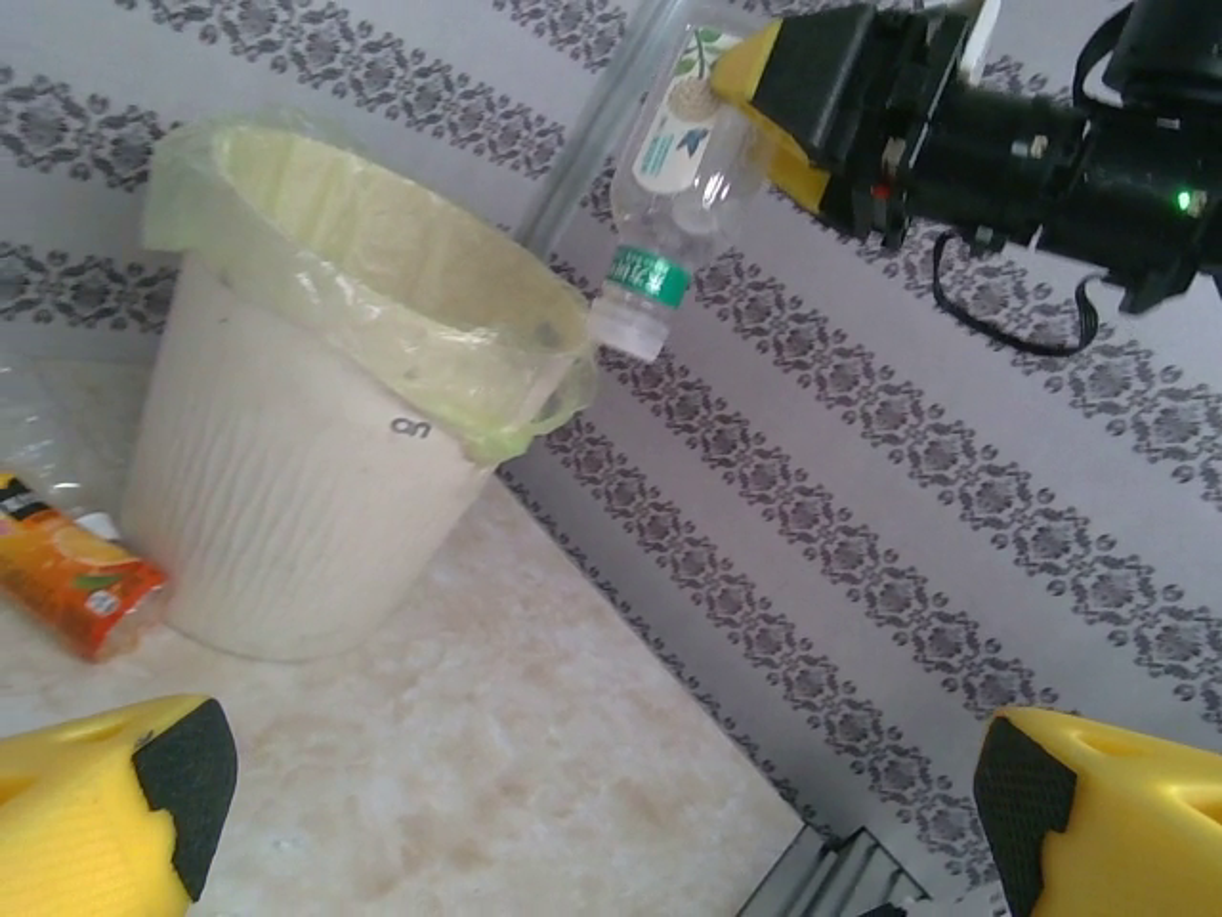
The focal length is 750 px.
Q: Reading the scene left to right like a line of text, which comes first, the white cap near column 621, row 325 or the orange juice bottle near column 90, row 591?
A: The orange juice bottle
Q: Suppose a light puff of air blows the orange juice bottle near column 90, row 591 slightly toward the camera's right. Do the orange juice bottle near column 90, row 591 and the white cap near column 621, row 325 end up further apart or closer together?
A: Closer together
